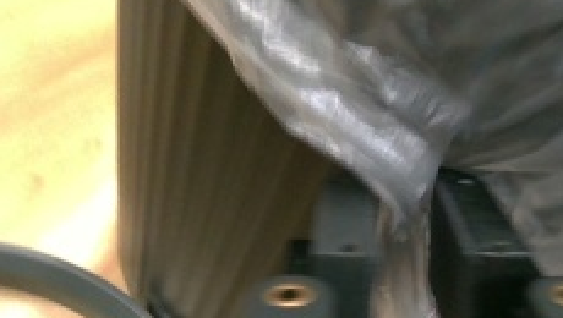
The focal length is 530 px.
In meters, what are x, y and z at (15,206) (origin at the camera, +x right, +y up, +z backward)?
(-0.141, -0.026, -0.305)

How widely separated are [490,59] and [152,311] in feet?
0.748

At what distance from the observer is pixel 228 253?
19.7 cm

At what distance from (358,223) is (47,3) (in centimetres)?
38.6

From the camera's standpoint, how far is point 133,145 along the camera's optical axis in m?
0.215

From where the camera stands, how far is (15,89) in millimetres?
353

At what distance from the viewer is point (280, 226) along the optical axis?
168 mm

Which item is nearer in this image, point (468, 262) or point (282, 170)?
point (468, 262)

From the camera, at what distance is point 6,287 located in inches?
10.90

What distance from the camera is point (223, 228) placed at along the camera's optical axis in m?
0.191

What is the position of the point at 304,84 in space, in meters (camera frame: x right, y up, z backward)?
(0.004, 0.013, -0.096)

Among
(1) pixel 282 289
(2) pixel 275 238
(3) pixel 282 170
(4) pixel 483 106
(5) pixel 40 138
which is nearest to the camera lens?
(1) pixel 282 289

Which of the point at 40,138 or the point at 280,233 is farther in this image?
the point at 40,138

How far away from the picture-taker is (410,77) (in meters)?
0.094

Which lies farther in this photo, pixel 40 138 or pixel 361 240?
pixel 40 138

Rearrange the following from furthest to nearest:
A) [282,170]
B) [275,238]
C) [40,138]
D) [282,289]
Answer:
1. [40,138]
2. [275,238]
3. [282,170]
4. [282,289]

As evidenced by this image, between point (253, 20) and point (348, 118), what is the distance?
24 mm

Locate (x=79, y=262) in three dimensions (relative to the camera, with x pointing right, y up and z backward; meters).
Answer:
(-0.105, -0.055, -0.294)

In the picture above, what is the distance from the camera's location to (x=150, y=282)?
0.856 ft

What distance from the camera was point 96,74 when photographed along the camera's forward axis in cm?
37.9

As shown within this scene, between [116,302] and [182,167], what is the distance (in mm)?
119

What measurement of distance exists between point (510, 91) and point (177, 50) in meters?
0.102

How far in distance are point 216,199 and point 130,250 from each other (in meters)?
0.103
